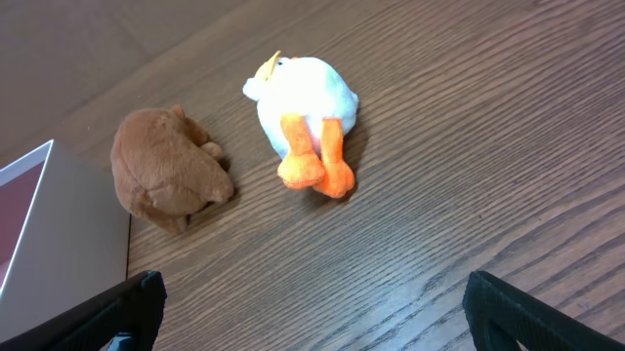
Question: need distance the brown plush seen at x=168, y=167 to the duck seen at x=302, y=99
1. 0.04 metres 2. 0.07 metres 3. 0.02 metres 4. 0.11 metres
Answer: 4.

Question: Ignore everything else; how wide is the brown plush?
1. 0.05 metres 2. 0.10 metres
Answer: 2.

